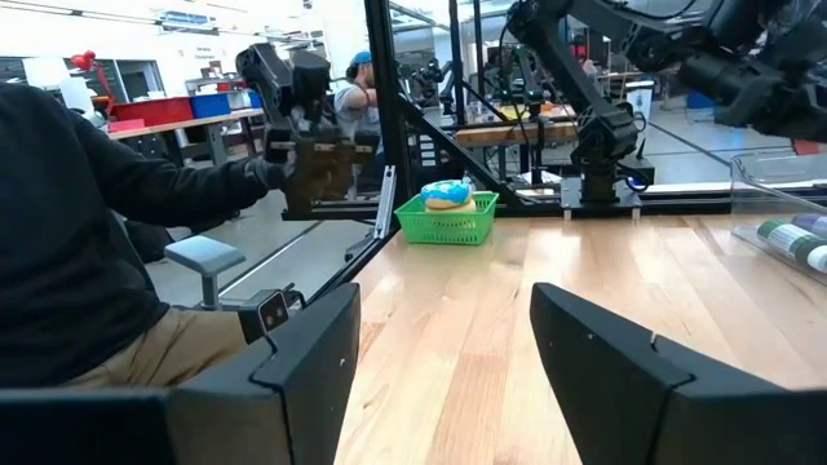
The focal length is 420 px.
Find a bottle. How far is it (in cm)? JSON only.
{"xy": [791, 239], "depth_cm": 46.2}
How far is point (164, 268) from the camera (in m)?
2.937
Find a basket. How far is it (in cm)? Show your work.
Position in the image: (429, 227)
Edge pixels: (398, 218), (492, 218)
Span in pixels = 492 - 398 = 94 px
Actual span ≈ 14.7 cm
Distance from the camera = focal length × actual span / span in pixels = 420 × 14.7 / 94 = 65.7 cm
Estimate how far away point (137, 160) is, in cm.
74.7
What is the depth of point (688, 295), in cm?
44.5
